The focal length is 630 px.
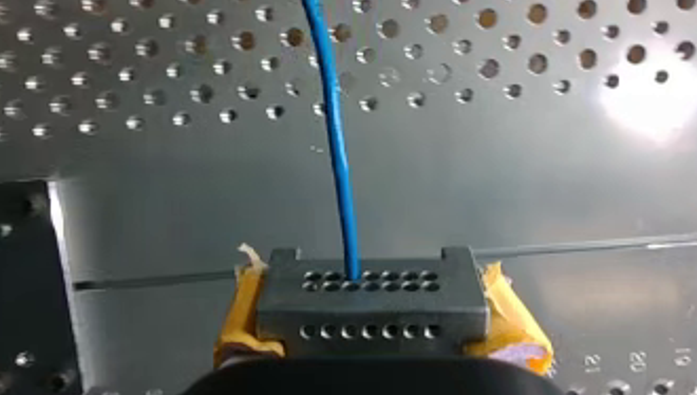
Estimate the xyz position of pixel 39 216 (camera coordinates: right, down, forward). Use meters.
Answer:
(-0.134, 0.008, 0.279)

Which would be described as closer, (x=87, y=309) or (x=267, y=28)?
(x=267, y=28)

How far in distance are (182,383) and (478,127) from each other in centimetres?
17.7

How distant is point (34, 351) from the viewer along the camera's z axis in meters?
0.29

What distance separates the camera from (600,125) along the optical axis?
267 mm

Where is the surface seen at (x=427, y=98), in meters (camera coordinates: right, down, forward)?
(0.033, -0.042, 0.268)

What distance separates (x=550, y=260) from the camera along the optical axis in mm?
278

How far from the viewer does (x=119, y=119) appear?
0.901ft

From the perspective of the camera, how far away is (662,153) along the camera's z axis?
26.8cm

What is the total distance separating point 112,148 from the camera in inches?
10.91

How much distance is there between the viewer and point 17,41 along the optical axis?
271 millimetres

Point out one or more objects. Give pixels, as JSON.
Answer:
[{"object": "thin blue cable", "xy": [347, 235]}]

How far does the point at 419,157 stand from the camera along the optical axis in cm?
27.2

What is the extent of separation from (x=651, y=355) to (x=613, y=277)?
41 mm

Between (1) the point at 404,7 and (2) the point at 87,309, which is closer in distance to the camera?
(1) the point at 404,7

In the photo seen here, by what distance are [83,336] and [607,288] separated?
0.775 ft

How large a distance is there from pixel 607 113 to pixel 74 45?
225 millimetres
